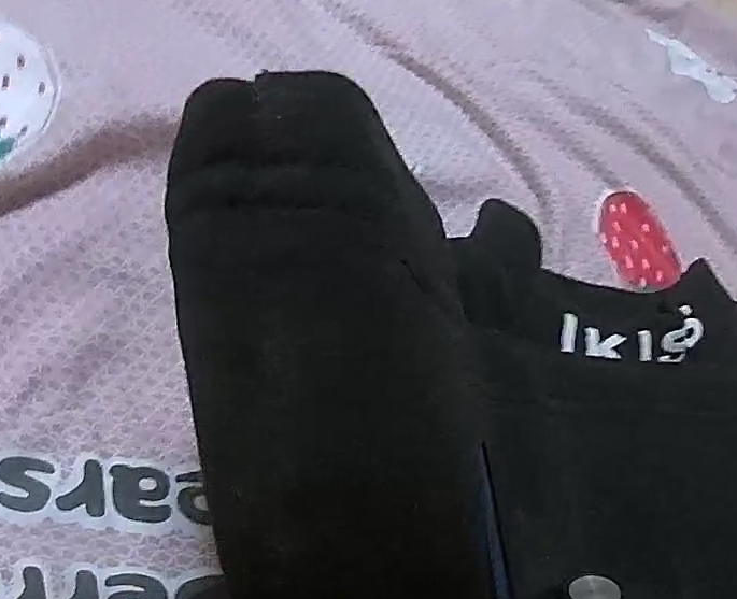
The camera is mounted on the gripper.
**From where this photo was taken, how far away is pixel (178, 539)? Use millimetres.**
169 millimetres

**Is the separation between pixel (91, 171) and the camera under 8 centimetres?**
No

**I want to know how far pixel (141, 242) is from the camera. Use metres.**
0.200 metres

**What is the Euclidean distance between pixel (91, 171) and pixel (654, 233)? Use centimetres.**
25.8 centimetres

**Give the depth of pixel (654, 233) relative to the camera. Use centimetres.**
31.0 centimetres

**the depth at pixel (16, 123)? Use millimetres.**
189 millimetres

